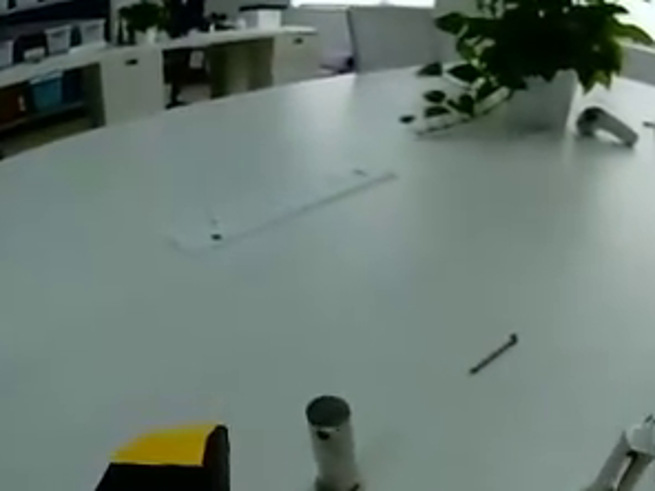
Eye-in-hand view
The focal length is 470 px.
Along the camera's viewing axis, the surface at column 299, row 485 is 22.8 cm out.
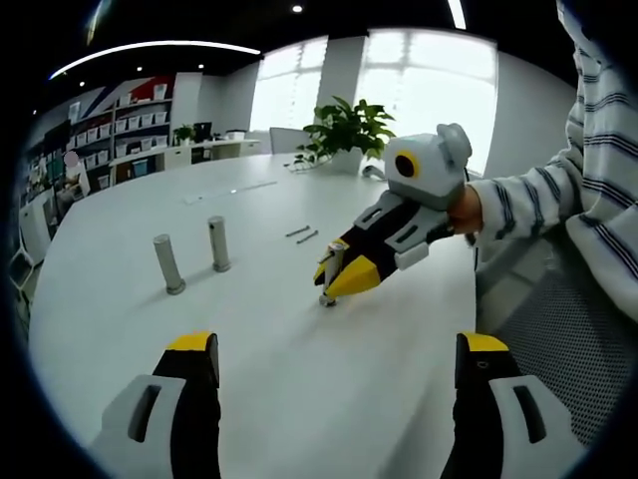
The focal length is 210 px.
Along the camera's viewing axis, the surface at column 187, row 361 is 6.3 cm out.
